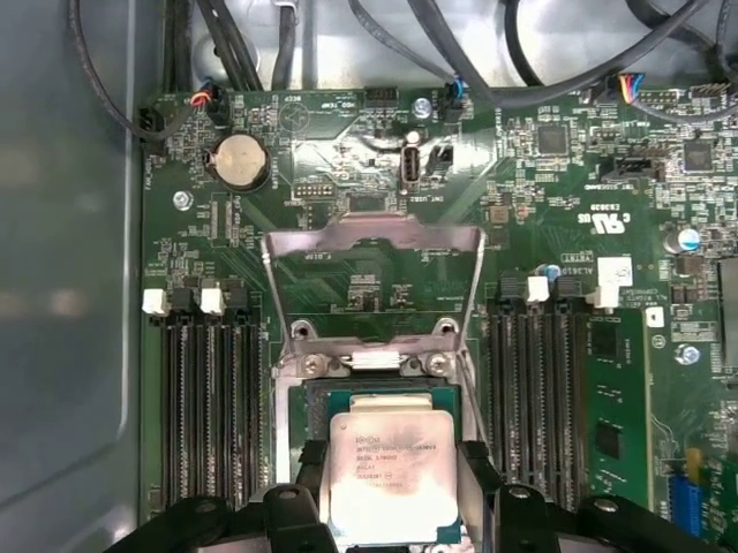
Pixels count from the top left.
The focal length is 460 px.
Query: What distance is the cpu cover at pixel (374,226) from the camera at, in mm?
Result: 178 mm.
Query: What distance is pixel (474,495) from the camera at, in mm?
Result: 124 mm.
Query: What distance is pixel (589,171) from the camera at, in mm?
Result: 180 mm.
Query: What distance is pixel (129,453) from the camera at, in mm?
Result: 170 mm.
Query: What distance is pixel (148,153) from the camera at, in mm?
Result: 179 mm.
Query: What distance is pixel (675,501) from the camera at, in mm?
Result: 170 mm.
